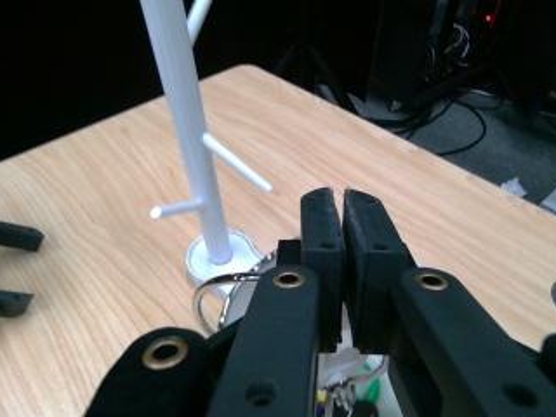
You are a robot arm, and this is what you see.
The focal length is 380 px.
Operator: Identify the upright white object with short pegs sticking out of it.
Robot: A stand with pegs, like a mug tree.
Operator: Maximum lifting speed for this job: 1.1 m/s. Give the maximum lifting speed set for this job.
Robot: 1.1 m/s
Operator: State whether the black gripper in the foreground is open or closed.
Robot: The gripper's fingers are closed together.
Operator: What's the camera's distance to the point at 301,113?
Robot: 50.5 cm
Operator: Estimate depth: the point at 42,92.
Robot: 86.9 cm
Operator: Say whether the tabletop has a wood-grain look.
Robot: Yes, it does.
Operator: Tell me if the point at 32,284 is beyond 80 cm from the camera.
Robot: no
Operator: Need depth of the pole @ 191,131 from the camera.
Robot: 23.4 cm
